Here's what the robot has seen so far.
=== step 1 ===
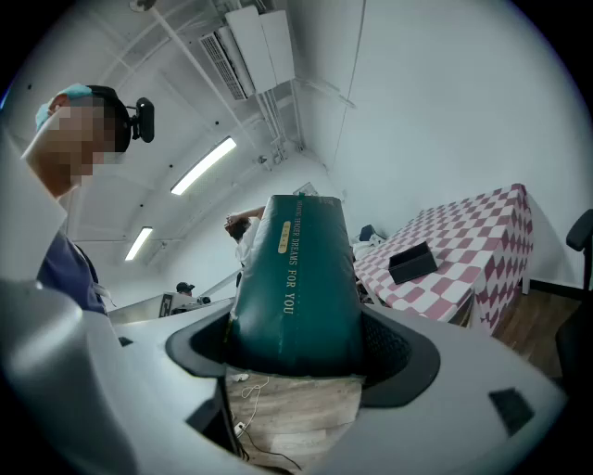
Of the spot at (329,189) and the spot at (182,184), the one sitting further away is the spot at (329,189).
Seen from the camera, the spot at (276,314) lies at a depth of 0.08 meters.
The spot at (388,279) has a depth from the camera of 0.68 meters.
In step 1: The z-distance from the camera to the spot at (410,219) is 1.40 meters.
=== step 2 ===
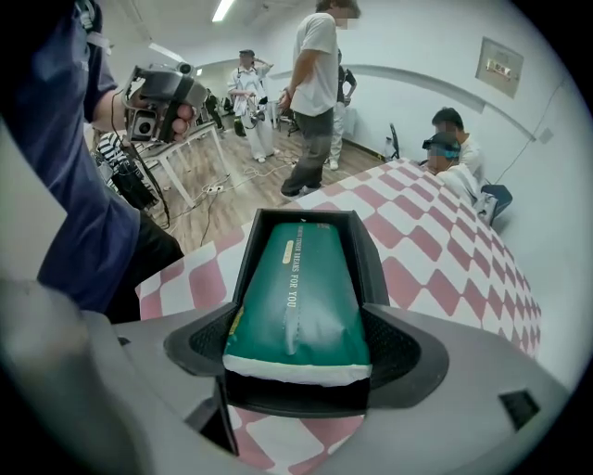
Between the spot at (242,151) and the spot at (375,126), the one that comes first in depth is the spot at (375,126).
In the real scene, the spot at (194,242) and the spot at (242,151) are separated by 2.08 meters, point to point.
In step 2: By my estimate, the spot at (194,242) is 1.20 meters from the camera.
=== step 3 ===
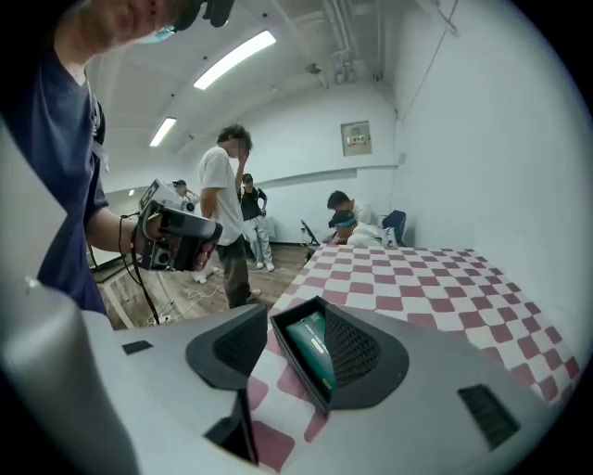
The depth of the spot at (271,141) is 2.40 meters.
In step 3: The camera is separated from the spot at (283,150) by 2.40 meters.
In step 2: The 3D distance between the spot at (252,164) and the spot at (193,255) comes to 2.19 meters.
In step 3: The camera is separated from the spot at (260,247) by 2.32 meters.
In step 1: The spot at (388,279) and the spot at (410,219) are 1.21 meters apart.
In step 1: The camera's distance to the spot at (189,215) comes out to 2.69 meters.
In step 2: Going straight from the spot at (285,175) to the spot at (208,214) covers 1.08 meters.
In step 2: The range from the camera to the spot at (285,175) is 1.79 meters.
